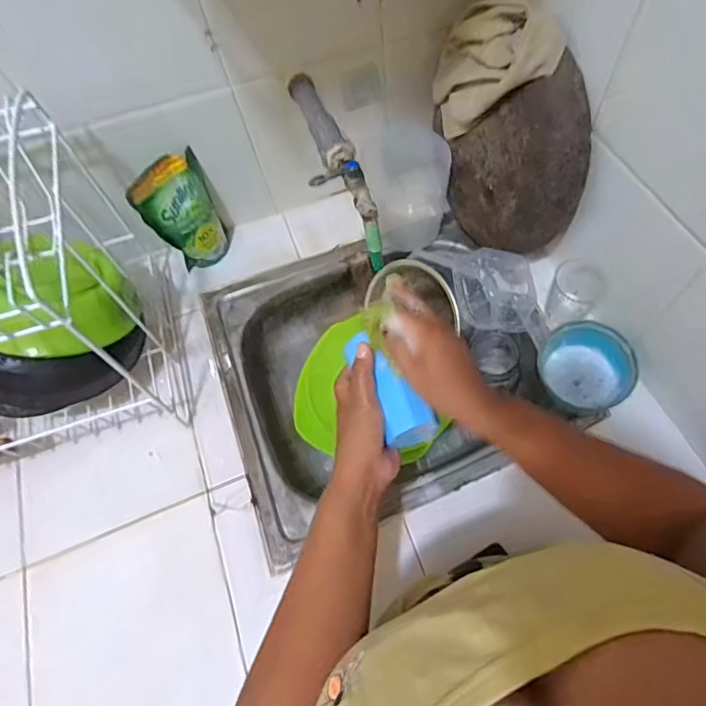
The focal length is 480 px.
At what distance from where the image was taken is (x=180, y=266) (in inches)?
29.53

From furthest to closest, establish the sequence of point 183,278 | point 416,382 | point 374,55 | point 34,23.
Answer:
1. point 183,278
2. point 374,55
3. point 34,23
4. point 416,382

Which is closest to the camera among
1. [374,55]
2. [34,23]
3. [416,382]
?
[416,382]

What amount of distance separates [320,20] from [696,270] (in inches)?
19.67

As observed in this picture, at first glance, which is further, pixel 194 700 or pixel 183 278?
pixel 183 278

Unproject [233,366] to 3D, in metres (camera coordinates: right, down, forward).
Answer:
(-0.153, 0.016, 0.674)

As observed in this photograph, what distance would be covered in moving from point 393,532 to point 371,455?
16.2 centimetres

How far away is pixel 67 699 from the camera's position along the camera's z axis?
526 mm

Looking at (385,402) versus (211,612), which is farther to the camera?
(211,612)

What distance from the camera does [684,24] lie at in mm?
341

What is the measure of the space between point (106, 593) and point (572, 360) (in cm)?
59.6

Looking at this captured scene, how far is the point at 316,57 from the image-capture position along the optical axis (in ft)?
1.892

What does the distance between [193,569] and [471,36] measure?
2.224ft

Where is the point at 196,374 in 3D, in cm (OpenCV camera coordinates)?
(-20.2, 2.6, 68.0)

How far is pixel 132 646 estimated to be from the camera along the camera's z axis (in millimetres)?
542

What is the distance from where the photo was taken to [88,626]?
55.2cm

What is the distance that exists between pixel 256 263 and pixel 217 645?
1.590ft

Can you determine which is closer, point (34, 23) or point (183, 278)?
point (34, 23)

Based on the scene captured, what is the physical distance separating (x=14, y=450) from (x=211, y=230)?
337 millimetres

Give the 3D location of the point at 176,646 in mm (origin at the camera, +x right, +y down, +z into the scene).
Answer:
(-172, 296, 536)

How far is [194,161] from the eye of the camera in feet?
2.100

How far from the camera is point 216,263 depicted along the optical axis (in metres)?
0.743

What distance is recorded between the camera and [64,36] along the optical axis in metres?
0.499
